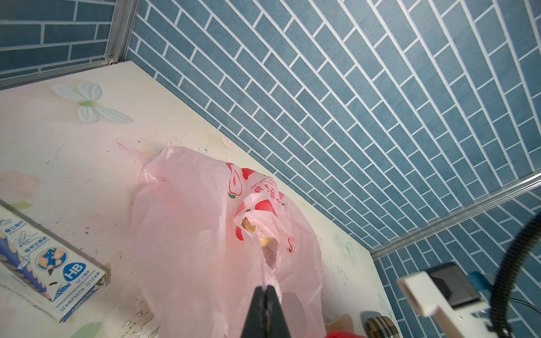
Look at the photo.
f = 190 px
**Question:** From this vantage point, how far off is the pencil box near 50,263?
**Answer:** 7.7 in

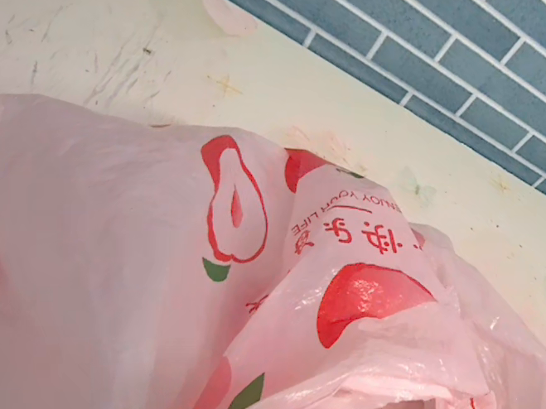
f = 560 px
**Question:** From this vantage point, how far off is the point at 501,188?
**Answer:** 24.1 in

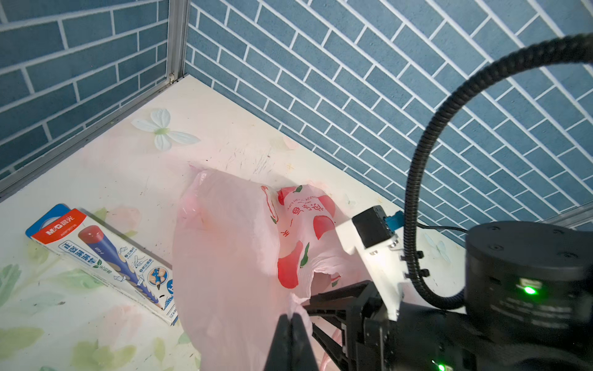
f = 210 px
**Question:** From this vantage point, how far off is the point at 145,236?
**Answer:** 11.8 in

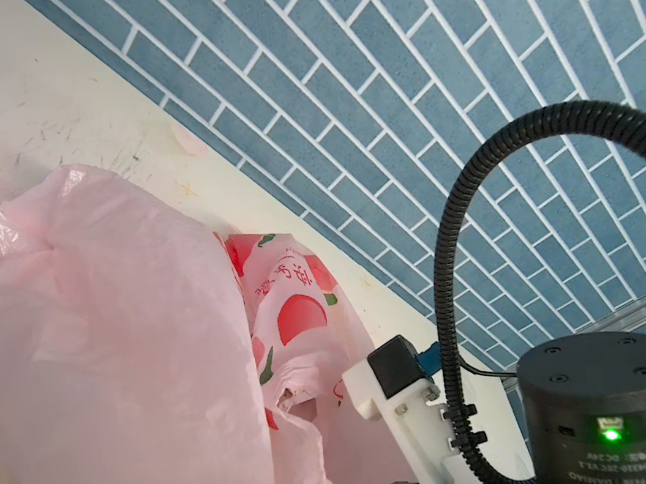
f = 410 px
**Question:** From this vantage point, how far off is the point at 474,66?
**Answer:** 22.3 in

